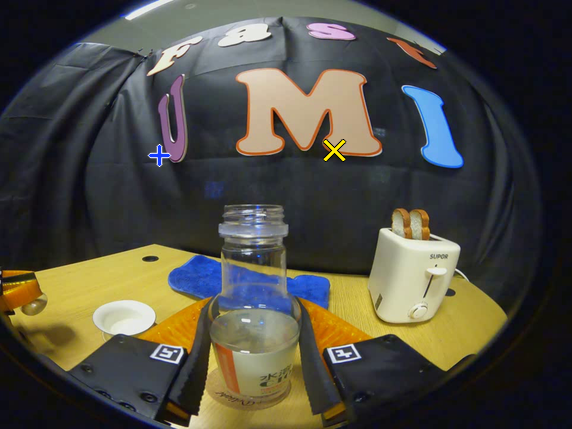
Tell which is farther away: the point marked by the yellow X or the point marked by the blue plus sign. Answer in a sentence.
My answer is the point marked by the blue plus sign.
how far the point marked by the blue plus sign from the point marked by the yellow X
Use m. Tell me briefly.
Just about 0.572 m.
